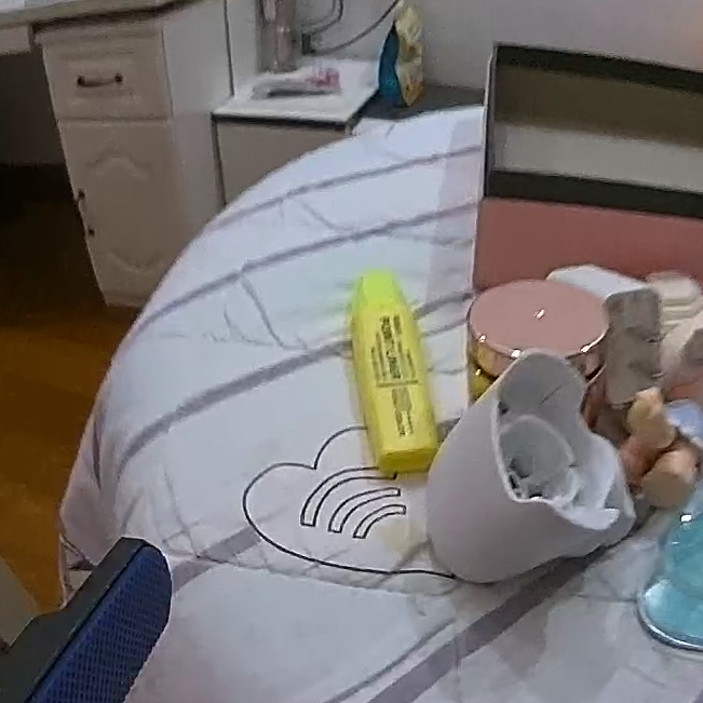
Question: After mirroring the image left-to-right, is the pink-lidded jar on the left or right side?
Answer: left

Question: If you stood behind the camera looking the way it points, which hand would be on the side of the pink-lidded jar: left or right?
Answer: right

